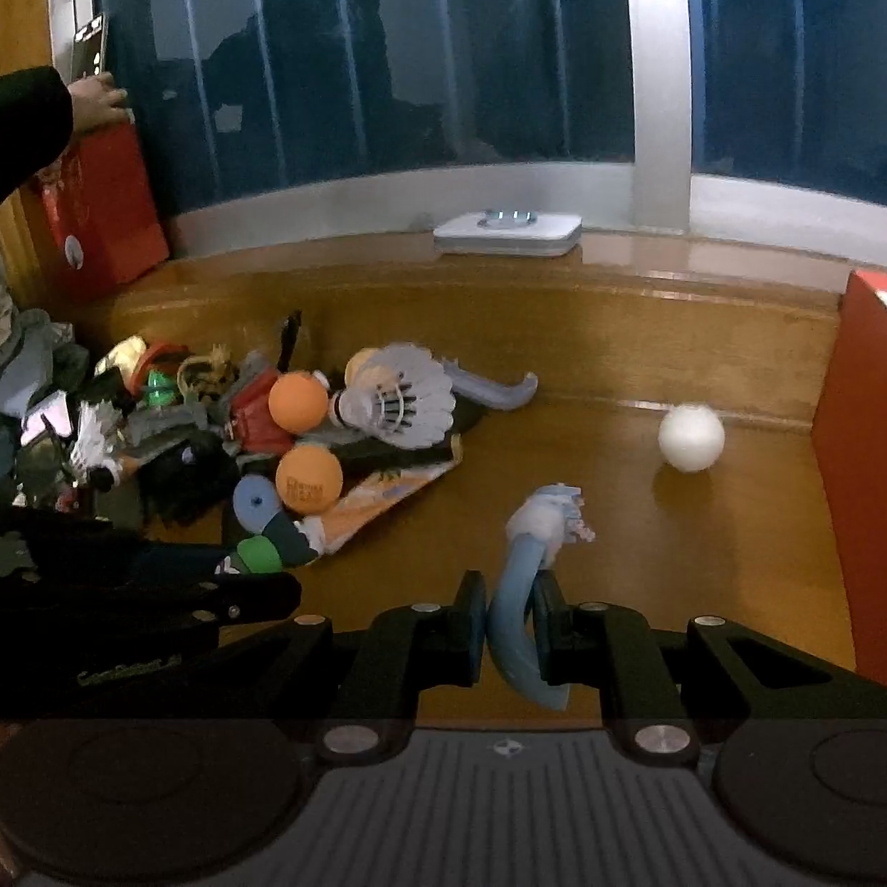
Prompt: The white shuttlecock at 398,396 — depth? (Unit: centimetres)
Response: 32.9

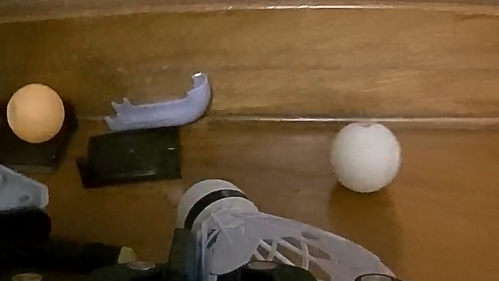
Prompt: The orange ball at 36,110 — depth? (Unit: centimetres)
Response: 33.4

